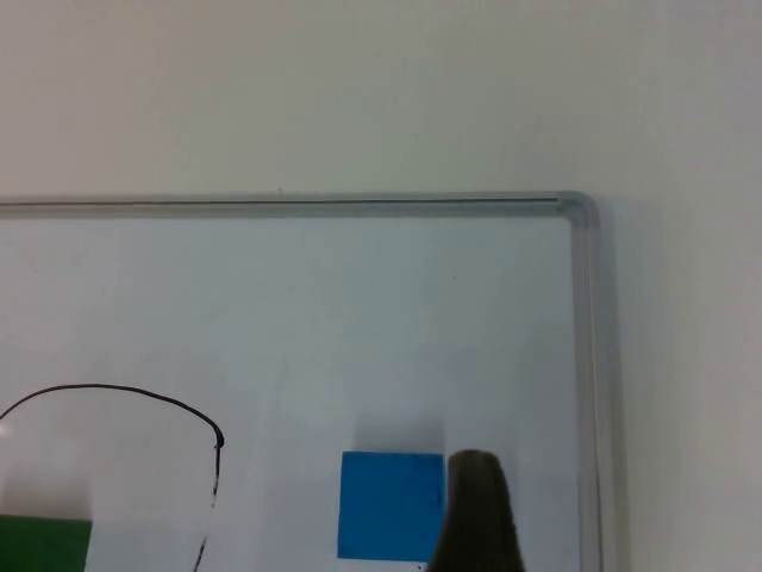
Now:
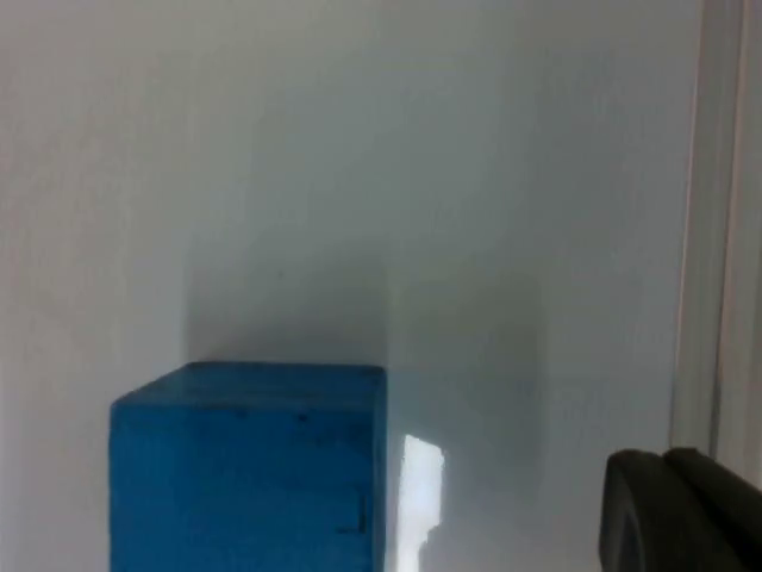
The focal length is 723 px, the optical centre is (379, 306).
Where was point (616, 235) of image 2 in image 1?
[546, 405]
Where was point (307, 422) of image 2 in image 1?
[419, 457]
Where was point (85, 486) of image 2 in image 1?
[305, 523]
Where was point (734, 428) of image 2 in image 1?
[608, 493]
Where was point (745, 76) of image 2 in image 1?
[595, 341]
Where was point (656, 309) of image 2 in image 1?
[567, 437]
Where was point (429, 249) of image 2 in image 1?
[465, 411]
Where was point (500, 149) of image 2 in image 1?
[494, 369]
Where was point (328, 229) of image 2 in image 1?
[420, 403]
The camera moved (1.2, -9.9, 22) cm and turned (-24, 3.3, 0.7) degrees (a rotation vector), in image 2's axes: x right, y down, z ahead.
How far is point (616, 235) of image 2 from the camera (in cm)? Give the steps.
Same point in image 1: (546, 405)
Lens distortion: small
Corrected for the turn = (546, 405) rotated by (24, -3.3, -0.7) degrees = (506, 95)
Parallax in y = 95 - 235 = -140 px
Pixels from centre = 95 - 306 = -211 px
Depth = (focal length * move down - pixels from centre * move ahead) / parallax = (723 * (-9.9) - (-211) * 22) / (-140) = (-7157.7 - (-4642)) / (-140) = -2515.7 / (-140) = 18.0 cm
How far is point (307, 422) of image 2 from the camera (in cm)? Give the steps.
Same point in image 1: (419, 457)
Lens distortion: small
Corrected for the turn = (419, 457) rotated by (24, -3.3, -0.7) degrees = (377, 149)
Parallax in y = 149 - 422 = -273 px
Pixels from centre = 149 - 306 = -157 px
Depth = (focal length * move down - pixels from centre * move ahead) / parallax = (723 * (-9.9) - (-157) * 22) / (-273) = (-7157.7 - (-3454)) / (-273) = -3703.7 / (-273) = 13.6 cm
